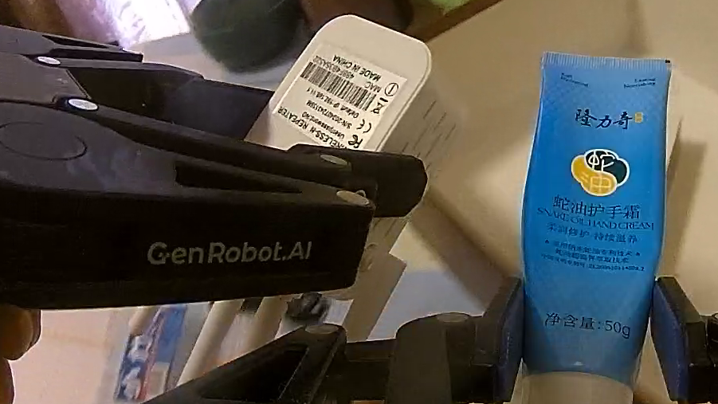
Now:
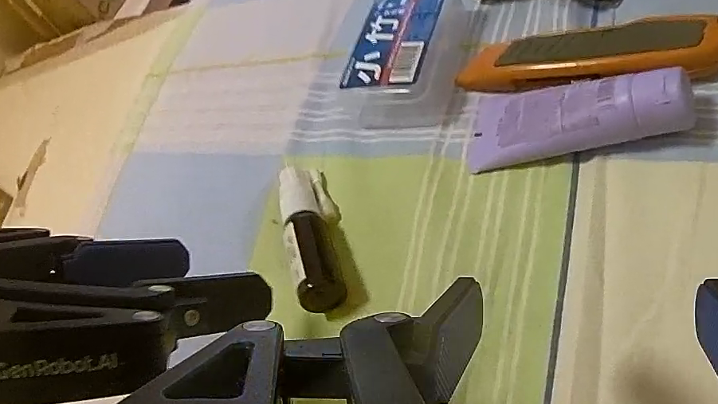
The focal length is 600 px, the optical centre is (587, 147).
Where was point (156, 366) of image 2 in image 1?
on the gripper
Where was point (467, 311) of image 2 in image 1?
on the gripper
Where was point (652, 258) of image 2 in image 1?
out of view
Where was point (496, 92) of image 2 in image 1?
out of view
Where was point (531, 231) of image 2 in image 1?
out of view
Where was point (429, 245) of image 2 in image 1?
out of view
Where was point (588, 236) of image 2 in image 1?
out of view
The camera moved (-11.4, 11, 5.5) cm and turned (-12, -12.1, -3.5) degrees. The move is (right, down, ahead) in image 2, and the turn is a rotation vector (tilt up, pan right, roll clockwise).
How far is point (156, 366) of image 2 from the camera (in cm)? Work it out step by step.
Match in image 1: it moves with the camera, so can't triangulate
Depth by eye ≈ 10.9 cm
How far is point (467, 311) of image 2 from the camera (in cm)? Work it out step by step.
Match in image 1: it moves with the camera, so can't triangulate
Depth by eye ≈ 11.8 cm
